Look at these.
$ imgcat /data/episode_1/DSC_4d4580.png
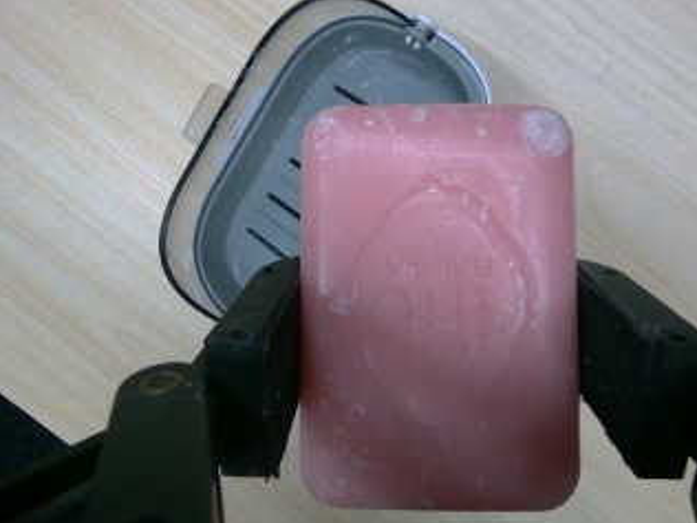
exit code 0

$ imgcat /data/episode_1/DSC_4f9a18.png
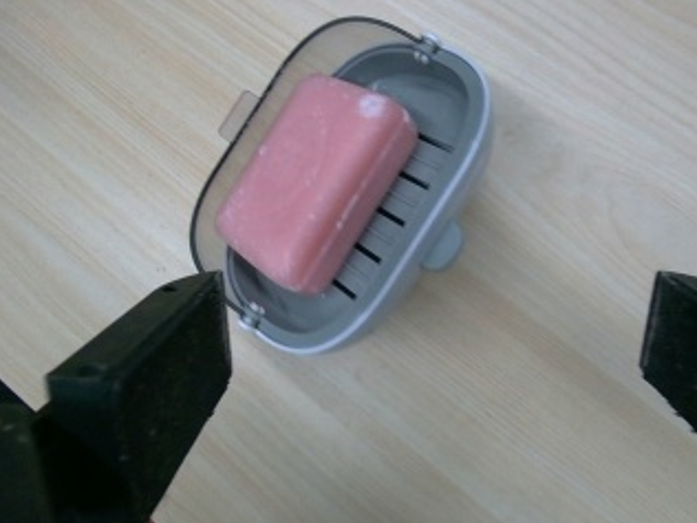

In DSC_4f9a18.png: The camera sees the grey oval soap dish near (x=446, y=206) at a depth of 0.176 m.
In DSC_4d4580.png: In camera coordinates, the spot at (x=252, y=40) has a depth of 0.221 m.
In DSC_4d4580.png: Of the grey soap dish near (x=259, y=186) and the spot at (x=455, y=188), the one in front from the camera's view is the spot at (x=455, y=188).
